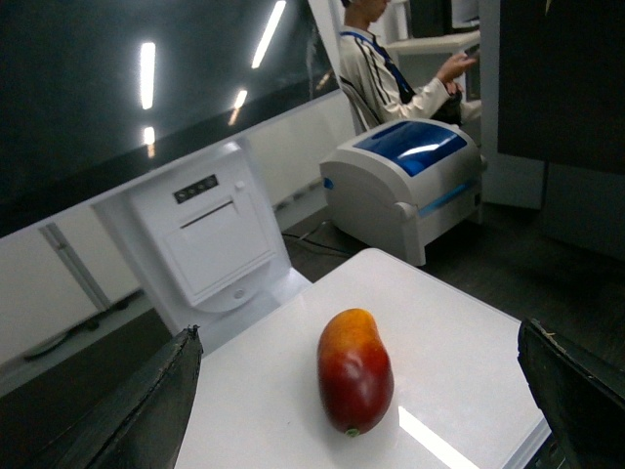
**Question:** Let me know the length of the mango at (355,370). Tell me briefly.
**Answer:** Somewhere around 4.2 in.

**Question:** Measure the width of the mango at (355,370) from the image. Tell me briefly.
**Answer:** Around 2.4 in, I'd say.

